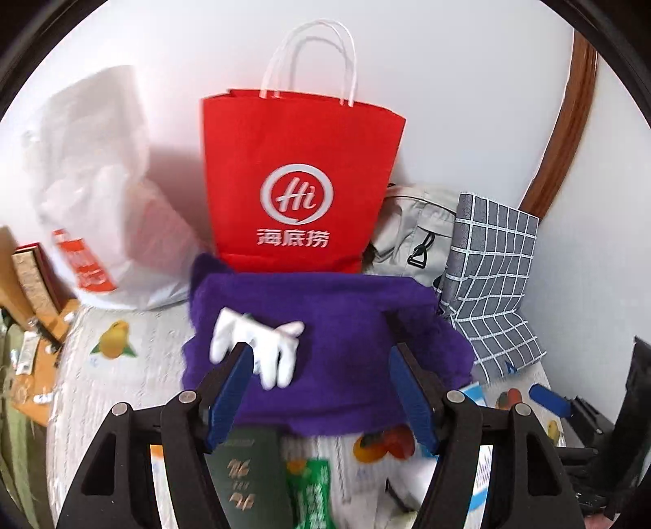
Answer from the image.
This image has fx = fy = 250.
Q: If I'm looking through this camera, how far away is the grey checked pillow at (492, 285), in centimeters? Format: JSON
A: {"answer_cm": 37.6}
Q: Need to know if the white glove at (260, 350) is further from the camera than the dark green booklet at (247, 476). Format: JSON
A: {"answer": true}
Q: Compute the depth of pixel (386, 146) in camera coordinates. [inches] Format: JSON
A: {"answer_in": 10.0}
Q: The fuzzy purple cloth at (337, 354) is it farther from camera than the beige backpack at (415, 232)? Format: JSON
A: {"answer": false}
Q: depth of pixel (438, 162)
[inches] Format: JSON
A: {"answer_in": 15.8}
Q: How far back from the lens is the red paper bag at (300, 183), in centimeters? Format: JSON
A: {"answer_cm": 27.6}
